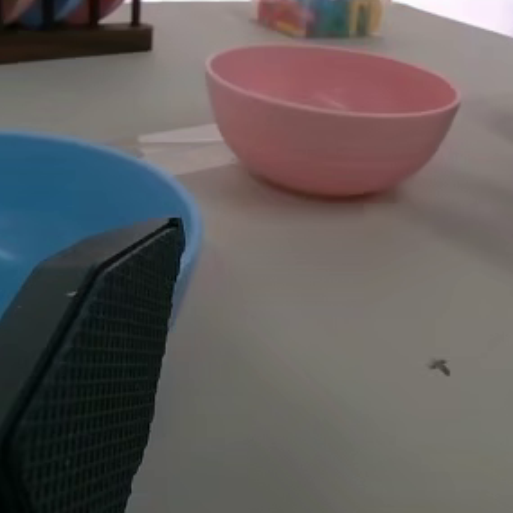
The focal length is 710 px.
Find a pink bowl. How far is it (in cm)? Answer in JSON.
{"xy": [377, 116], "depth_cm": 32.1}
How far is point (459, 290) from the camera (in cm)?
29.4
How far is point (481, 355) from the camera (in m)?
0.254
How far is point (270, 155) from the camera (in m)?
0.342
